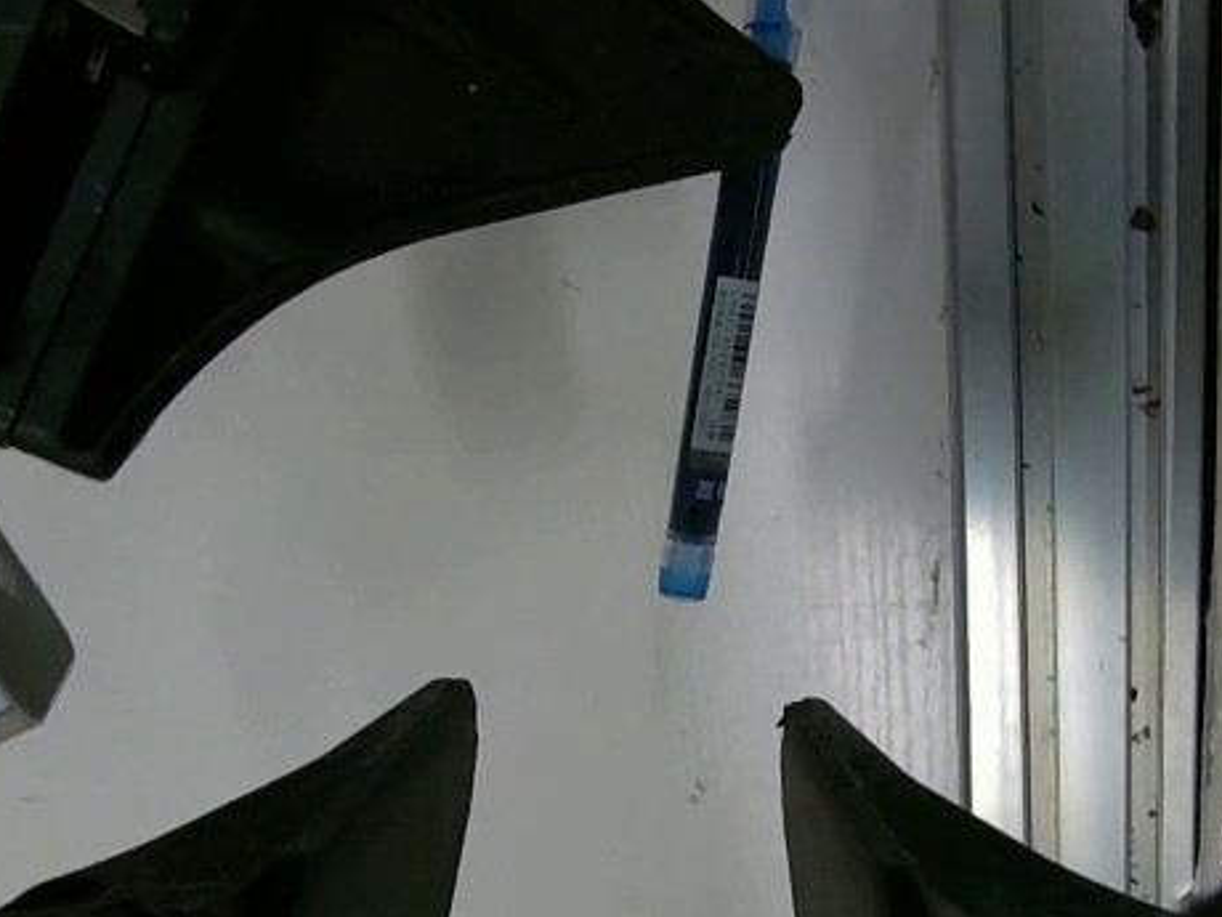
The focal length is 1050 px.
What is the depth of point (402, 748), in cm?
11.4
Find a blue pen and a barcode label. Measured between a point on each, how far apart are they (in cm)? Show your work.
Blue pen: pixel (750, 187), depth: about 17.2 cm
Barcode label: pixel (737, 293), depth: about 17.6 cm
Difference across the image: about 1.7 cm
Depth difference = 17.6 - 17.2 = 0.4 cm
Total distance = sqrt(difference across the image^2 + depth difference^2) = sqrt(1.7^2 + 0.4^2) = 1.7 cm
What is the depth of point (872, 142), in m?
0.275
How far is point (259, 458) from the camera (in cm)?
35.9
